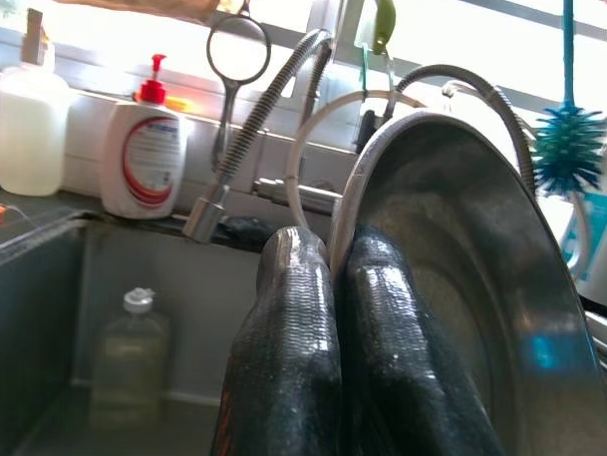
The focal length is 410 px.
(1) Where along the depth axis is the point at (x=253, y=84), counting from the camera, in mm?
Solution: About 516 millimeters.
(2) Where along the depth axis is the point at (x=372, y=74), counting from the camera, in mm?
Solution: About 464 millimeters.
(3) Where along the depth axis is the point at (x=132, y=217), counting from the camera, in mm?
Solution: About 462 millimeters.
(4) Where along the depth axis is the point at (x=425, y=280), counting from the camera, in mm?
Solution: About 186 millimeters.
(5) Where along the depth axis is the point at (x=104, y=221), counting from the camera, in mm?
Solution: About 458 millimeters.
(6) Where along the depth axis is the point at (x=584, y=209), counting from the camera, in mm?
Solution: About 388 millimeters.
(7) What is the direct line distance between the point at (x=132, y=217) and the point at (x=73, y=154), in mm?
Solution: About 129 millimeters.
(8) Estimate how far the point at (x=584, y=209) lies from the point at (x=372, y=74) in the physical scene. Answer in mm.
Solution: About 266 millimeters.
